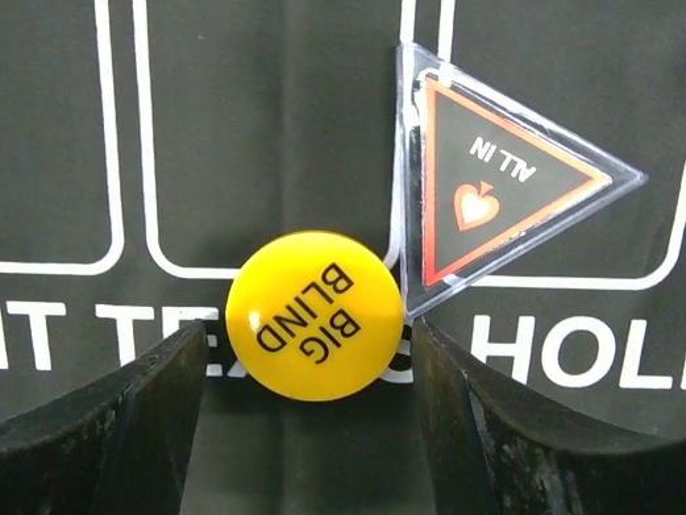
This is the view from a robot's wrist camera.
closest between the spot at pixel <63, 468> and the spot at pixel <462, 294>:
the spot at pixel <63, 468>
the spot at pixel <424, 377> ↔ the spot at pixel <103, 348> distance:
95 mm
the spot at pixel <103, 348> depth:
152 mm
